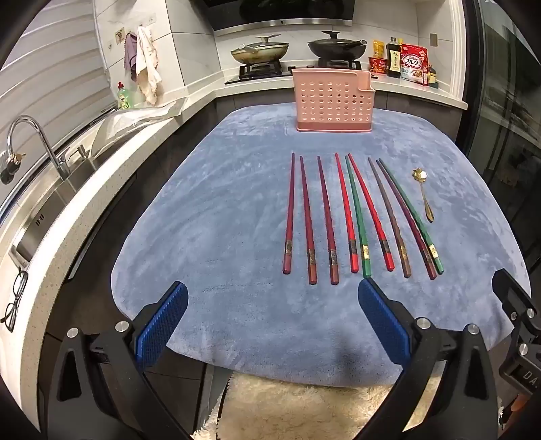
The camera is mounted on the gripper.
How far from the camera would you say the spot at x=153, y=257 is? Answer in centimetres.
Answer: 24.9 cm
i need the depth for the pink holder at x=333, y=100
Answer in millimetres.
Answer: 382 mm
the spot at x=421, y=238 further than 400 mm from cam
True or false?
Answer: False
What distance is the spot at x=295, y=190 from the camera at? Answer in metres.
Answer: 0.304 m
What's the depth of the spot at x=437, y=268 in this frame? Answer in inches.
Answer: 7.2 in
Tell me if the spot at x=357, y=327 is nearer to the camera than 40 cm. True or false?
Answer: True
